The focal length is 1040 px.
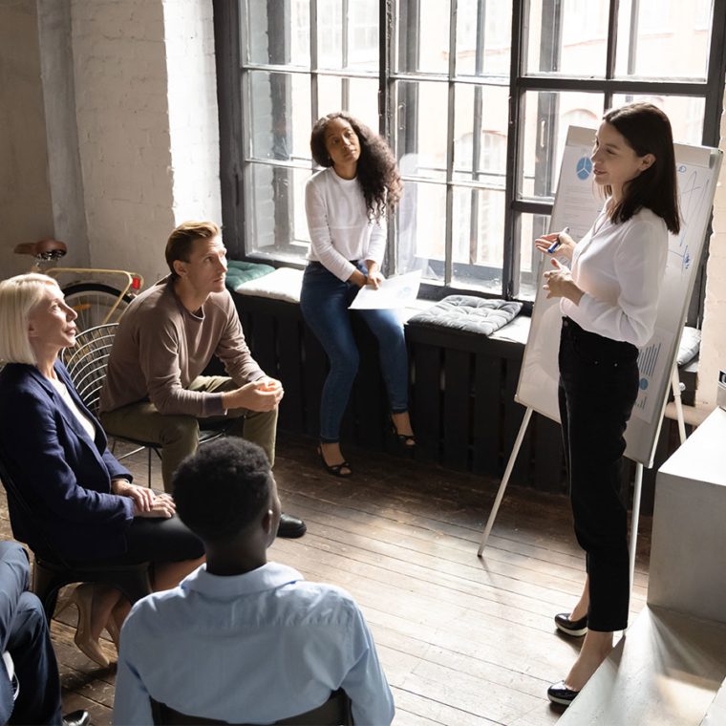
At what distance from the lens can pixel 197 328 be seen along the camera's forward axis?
11.6 feet

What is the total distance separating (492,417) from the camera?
4195 millimetres

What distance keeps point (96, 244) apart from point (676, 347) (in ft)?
10.1

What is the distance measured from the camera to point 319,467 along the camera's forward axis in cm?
441

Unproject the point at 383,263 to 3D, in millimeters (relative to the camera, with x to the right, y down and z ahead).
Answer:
(92, -447, 4676)

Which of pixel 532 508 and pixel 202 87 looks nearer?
pixel 532 508

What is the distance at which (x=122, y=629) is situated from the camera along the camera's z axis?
165 cm

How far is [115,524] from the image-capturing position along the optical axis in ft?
9.08

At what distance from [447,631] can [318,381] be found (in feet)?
5.47

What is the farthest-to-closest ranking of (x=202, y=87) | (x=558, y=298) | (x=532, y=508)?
1. (x=202, y=87)
2. (x=532, y=508)
3. (x=558, y=298)

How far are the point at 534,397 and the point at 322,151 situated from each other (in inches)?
57.1

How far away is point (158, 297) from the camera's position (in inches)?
134

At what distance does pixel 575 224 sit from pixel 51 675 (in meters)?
2.01

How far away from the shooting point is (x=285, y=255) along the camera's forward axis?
498 centimetres

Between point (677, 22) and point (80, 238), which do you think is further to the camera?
point (80, 238)

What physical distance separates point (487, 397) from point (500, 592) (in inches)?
38.3

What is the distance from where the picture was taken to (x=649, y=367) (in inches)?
119

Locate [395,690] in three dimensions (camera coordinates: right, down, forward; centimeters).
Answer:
(9, 92, 294)

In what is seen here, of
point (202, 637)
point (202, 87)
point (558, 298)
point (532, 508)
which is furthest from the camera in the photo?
point (202, 87)

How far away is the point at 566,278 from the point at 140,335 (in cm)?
142

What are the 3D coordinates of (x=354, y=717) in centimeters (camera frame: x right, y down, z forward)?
(-1, 58, 171)

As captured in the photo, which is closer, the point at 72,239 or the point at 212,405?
the point at 212,405

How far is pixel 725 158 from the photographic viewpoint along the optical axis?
352 cm
